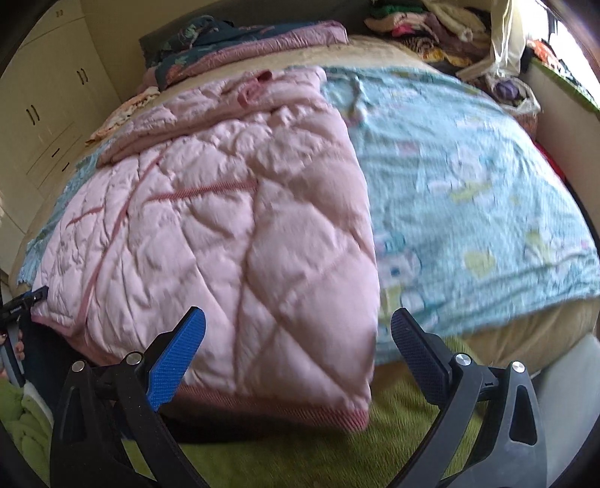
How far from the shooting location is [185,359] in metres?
0.085

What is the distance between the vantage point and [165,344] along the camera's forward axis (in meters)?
0.076

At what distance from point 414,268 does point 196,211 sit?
0.613ft

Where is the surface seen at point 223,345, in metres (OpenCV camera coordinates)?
(-0.047, 0.061, 0.128)

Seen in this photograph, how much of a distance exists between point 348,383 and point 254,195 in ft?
0.510

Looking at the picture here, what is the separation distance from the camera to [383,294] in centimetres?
15.3

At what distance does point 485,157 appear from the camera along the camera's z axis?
0.213m

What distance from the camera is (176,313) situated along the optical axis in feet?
0.458

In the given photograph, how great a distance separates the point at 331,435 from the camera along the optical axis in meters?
0.103

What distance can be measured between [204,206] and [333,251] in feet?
0.399

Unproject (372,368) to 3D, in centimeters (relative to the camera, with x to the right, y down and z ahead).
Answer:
(3.8, 6.2, 10.2)

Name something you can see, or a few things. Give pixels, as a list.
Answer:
- green blanket [300, 454]

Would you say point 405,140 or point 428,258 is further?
point 405,140

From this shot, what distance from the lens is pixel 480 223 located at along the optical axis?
0.165 meters

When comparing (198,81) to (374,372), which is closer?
(374,372)

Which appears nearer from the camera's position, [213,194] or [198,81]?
[213,194]

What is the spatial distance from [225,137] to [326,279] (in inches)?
9.46

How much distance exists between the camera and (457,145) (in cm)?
22.8
